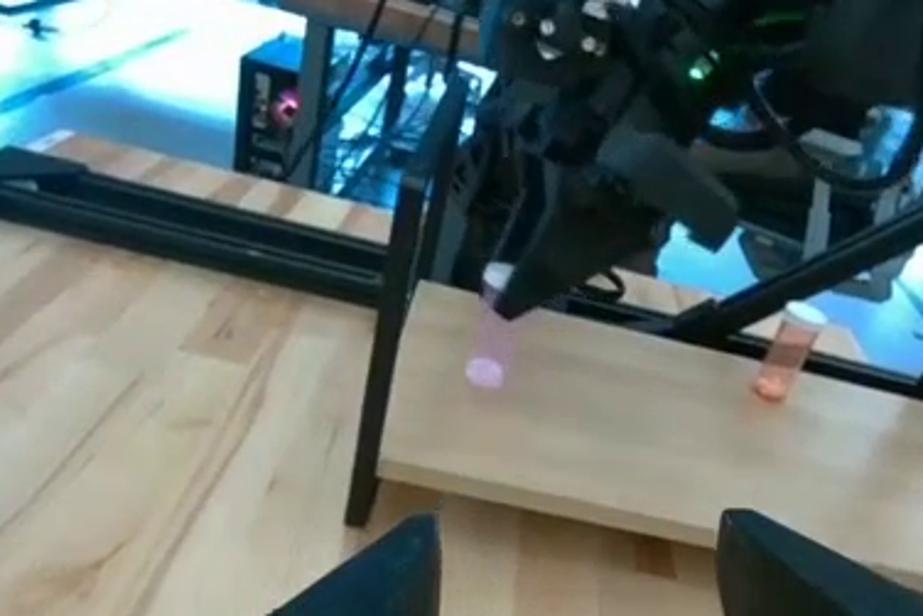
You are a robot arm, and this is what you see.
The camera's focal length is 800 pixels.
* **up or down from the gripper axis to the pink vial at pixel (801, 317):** down
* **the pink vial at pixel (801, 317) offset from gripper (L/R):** right by 17.0 cm
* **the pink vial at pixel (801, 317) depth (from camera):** 49.1 cm
